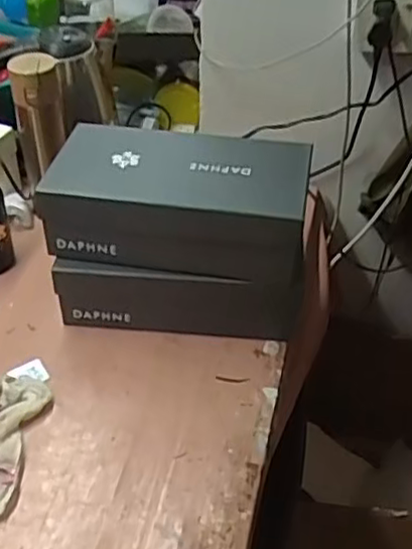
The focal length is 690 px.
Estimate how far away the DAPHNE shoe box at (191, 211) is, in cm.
82.0
